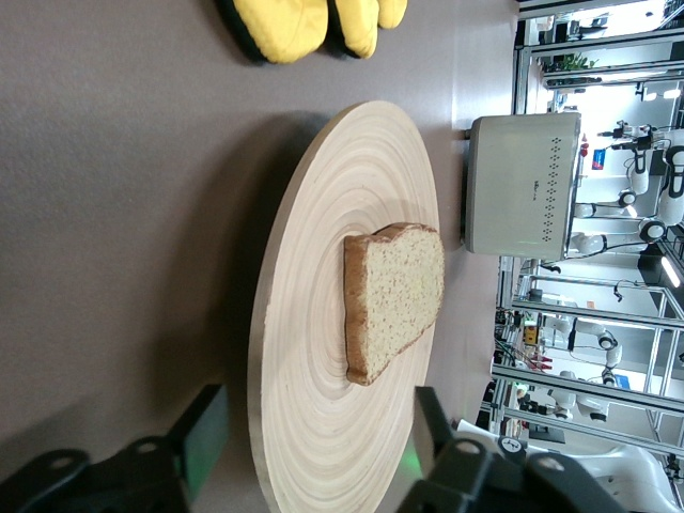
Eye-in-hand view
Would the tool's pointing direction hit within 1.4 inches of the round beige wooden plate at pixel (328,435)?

nope

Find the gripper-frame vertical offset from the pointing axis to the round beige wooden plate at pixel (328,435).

down by 7.1 centimeters

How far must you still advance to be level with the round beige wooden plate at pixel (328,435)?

around 11.9 centimeters

